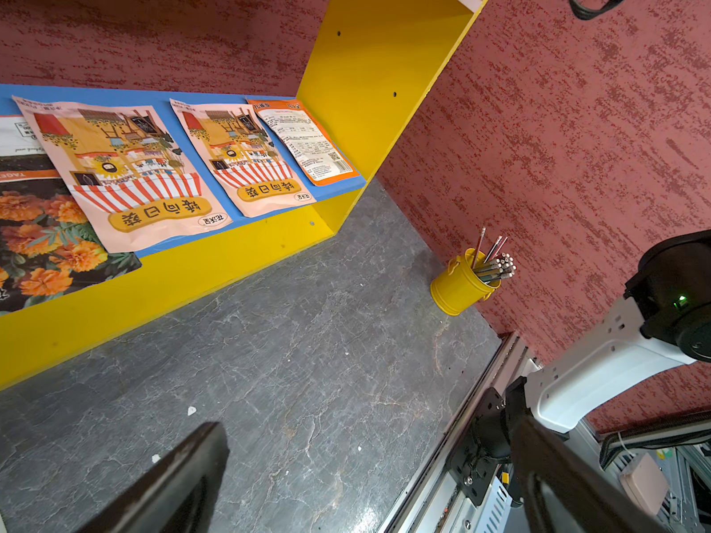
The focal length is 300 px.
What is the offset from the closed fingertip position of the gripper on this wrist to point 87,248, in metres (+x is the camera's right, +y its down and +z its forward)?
(-0.215, -0.064, 0.150)

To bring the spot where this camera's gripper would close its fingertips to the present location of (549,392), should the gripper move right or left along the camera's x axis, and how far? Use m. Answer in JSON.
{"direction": "right", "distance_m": 0.232}

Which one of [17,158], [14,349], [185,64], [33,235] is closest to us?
[33,235]

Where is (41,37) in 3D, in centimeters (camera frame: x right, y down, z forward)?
(-41.2, -28.4, 41.1)

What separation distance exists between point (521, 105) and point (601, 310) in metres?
0.437

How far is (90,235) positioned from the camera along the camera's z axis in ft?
0.829

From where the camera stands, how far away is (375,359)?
1.637 ft

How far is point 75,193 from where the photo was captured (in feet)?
0.847

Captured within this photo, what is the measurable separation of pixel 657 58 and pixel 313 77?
0.564 meters

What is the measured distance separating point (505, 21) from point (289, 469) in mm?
813

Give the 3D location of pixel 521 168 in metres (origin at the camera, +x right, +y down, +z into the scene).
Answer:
(0.362, -0.201, 0.635)

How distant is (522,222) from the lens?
665 mm

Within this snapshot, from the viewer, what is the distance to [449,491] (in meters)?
0.438

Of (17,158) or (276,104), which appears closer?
(17,158)

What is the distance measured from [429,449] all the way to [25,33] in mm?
766

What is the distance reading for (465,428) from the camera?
508mm

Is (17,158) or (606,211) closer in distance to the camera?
(17,158)

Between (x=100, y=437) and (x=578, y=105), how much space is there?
32.78 inches

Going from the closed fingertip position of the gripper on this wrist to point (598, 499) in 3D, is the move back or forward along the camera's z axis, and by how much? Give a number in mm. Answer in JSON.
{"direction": "back", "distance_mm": 35}

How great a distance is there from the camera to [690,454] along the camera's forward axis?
0.849 m

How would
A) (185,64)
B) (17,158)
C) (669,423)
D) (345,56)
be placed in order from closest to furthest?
(17,158)
(345,56)
(185,64)
(669,423)

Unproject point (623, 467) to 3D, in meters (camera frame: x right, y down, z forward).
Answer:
(0.598, 0.420, 0.643)

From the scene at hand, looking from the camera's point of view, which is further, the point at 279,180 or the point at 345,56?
the point at 345,56

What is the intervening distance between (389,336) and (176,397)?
12.85 inches

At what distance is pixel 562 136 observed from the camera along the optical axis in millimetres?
573

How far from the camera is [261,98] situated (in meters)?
0.483

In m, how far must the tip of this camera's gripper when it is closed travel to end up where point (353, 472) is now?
0.357
